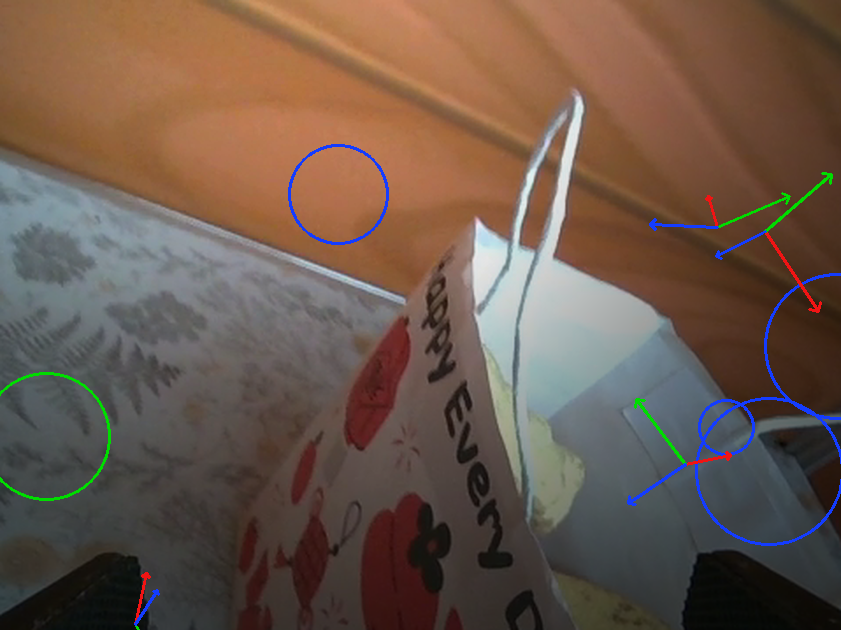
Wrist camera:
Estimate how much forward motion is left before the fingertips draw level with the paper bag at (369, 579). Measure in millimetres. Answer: 120
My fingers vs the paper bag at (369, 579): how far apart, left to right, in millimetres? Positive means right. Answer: -16
